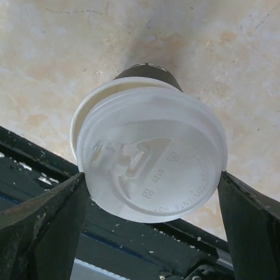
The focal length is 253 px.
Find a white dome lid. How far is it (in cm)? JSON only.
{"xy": [152, 155], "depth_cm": 13.4}
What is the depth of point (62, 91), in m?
0.26
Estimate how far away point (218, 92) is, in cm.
25.7
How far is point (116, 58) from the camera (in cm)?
24.2
